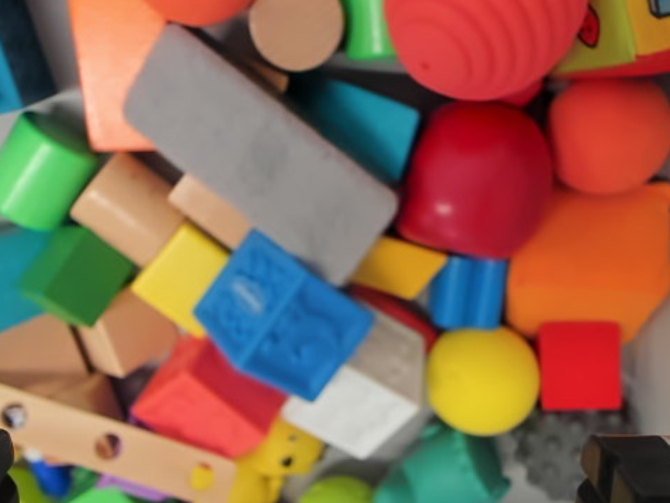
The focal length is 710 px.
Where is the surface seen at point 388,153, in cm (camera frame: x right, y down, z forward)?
(2.5, -4.5, 33.0)

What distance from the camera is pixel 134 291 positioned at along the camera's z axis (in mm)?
385

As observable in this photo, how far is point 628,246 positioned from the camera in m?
0.359

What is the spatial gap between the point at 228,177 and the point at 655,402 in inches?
10.29

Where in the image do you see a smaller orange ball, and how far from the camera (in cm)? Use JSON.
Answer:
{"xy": [611, 136], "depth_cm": 33.1}

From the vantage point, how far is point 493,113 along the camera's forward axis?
33.0 centimetres

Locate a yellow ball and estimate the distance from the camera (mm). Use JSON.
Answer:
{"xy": [482, 378], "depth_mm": 374}

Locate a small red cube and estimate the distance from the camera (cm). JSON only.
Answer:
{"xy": [577, 366], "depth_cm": 38.5}

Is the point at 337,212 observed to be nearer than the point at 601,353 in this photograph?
Yes

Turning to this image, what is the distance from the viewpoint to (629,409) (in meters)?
0.416

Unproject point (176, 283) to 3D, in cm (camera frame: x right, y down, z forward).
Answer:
(-8.0, 1.6, 35.6)

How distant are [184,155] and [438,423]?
217 mm

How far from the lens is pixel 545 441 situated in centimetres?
39.0

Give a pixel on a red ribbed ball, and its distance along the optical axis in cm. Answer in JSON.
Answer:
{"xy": [488, 4], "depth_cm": 25.7}

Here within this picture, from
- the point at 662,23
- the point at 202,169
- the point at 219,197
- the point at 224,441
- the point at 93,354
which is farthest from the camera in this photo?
the point at 93,354

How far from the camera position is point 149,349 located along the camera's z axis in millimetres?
397

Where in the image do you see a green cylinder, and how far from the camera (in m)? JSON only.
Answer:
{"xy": [38, 170], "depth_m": 0.339}

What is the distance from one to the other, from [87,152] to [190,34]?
87 mm

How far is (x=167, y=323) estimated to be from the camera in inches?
15.79

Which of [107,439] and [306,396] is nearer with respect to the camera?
[306,396]

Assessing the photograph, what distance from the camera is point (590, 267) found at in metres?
0.359

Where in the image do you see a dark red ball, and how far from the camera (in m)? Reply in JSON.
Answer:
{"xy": [478, 180], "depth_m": 0.320}
